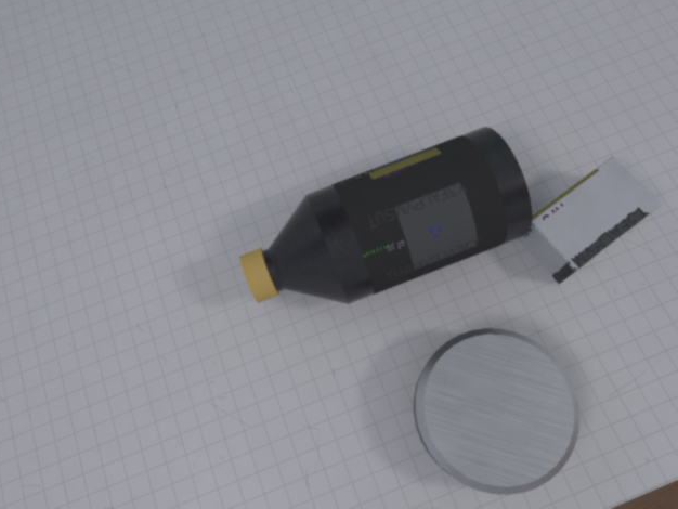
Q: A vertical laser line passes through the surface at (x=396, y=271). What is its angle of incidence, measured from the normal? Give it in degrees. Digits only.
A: 66
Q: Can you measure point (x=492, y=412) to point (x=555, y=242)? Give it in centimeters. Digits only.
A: 10.3
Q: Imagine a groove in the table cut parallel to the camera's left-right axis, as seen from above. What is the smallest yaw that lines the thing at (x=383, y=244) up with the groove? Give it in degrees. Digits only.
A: 21
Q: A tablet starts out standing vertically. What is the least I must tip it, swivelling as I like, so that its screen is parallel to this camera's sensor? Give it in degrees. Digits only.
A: 72
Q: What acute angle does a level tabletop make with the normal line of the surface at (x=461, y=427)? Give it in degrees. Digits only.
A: 90
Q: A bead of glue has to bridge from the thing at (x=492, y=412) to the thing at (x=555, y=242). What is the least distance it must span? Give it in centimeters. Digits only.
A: 4.7
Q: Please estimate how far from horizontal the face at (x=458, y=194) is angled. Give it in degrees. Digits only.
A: 15
